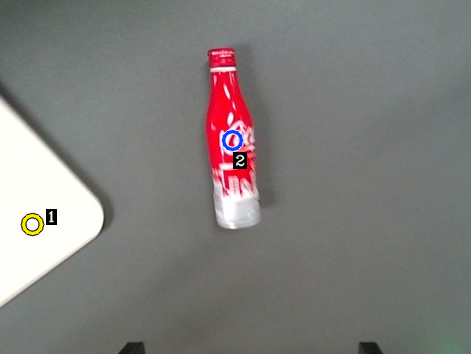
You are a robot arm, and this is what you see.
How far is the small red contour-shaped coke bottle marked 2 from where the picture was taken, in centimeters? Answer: 37.0 centimeters
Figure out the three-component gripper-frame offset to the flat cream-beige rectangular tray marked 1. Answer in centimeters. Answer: 27.8 centimeters left, 1.8 centimeters up, 27.8 centimeters forward
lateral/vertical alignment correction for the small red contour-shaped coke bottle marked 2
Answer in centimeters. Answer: 3.1 centimeters left, 11.1 centimeters up
